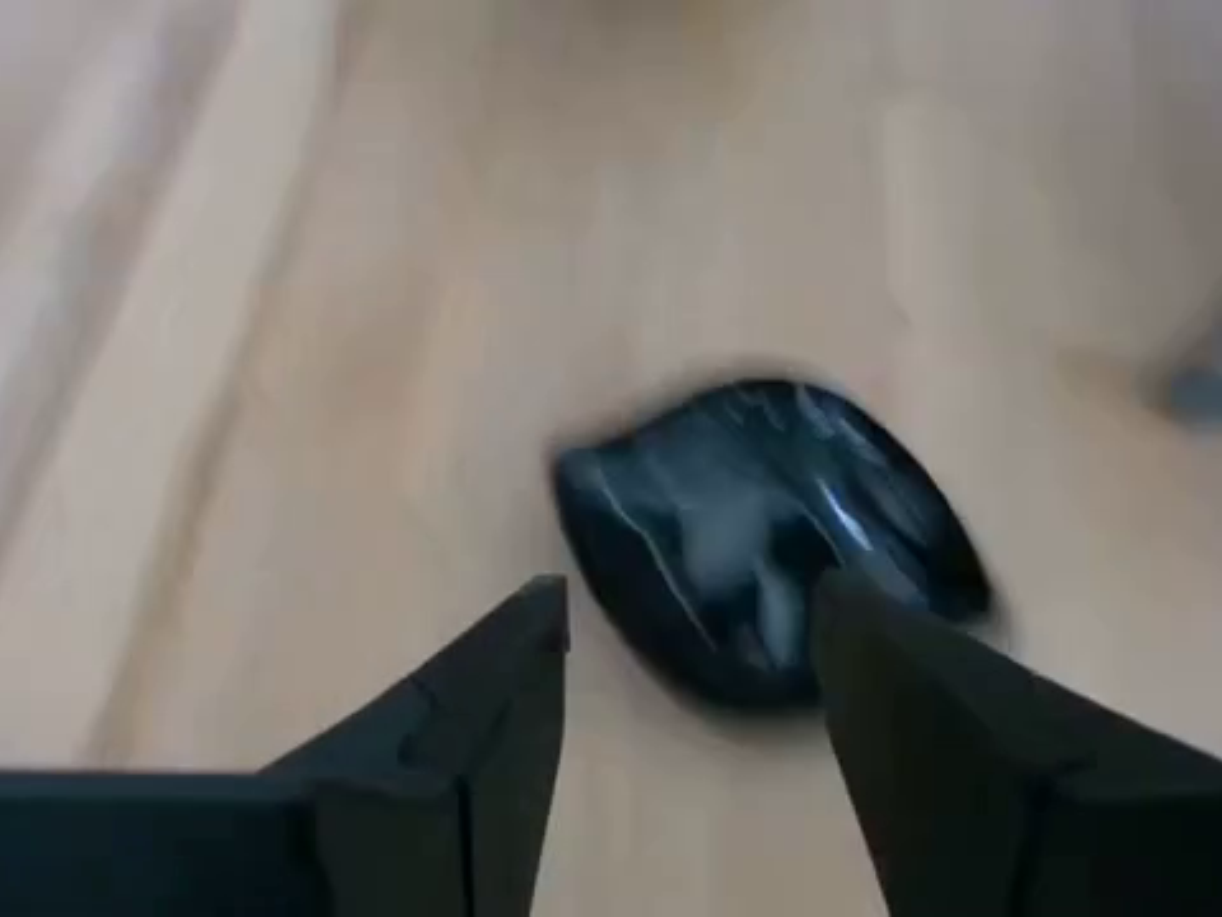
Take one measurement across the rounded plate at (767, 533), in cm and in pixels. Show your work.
Physical size ≈ 8.5 cm
Edge pixels: (609, 616), (917, 463)
Size in the image = √((917 − 609)² + (616 − 463)²) = 344 px
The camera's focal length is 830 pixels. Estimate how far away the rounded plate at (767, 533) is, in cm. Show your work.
Depth = focal length × physical size ÷ size in the image = 830 × 8.5 ÷ 344 = 20.5 cm
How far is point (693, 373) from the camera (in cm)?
24.3
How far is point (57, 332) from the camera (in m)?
0.24
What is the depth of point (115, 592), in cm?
21.0
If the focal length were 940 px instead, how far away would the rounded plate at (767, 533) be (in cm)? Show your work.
Depth = focal length × physical size ÷ size in the image = 940 × 8.5 ÷ 344 = 23.2 cm
